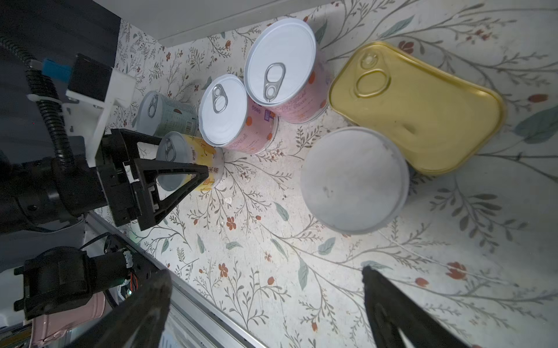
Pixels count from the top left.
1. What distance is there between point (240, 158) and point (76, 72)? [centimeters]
About 17.6 centimeters.
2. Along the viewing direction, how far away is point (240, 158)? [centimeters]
About 27.6 centimeters.
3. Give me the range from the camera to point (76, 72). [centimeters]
I'd say 16.5 centimeters.
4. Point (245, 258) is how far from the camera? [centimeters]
It's 25.8 centimeters away.
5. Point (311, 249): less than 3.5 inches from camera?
No
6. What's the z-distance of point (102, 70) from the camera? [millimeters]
Close to 175 millimeters.
